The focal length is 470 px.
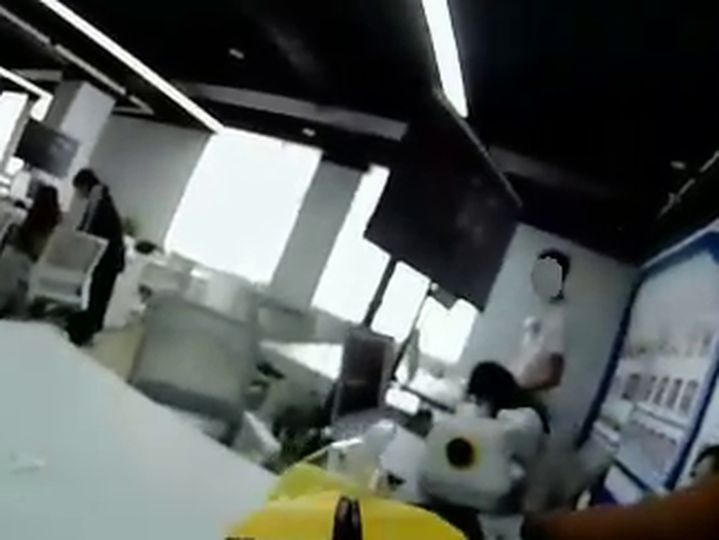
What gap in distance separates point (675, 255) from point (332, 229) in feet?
11.685

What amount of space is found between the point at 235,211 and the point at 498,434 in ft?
18.010

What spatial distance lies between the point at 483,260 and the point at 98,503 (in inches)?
41.45

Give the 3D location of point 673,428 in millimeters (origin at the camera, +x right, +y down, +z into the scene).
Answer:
(1822, 900, 2155)

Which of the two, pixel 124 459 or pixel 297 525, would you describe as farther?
pixel 124 459

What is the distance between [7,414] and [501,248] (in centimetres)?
125.4

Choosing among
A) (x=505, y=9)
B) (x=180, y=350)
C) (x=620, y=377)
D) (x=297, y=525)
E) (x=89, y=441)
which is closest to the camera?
(x=297, y=525)

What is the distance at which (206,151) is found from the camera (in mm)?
5773

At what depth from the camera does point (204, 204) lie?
18.277 ft

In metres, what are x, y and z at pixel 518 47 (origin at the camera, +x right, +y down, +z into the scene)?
(1.010, -1.406, 2.609)

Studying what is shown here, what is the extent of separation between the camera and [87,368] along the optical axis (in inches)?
39.39

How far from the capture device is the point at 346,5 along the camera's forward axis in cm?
284.7

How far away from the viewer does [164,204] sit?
5.631m

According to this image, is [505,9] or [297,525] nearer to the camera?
[297,525]

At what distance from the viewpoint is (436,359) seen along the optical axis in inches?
179.34

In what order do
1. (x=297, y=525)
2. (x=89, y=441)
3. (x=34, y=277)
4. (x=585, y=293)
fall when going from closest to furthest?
(x=297, y=525)
(x=89, y=441)
(x=34, y=277)
(x=585, y=293)

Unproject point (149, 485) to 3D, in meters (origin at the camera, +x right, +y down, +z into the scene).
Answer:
(-0.339, 0.348, 0.648)

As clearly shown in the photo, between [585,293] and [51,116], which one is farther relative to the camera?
[51,116]

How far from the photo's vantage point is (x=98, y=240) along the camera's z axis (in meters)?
2.915

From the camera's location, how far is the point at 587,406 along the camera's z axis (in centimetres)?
396.7

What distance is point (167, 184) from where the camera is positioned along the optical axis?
5.691 m

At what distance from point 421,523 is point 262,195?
18.357 feet

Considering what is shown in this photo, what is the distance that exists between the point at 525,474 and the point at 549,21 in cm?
268.6
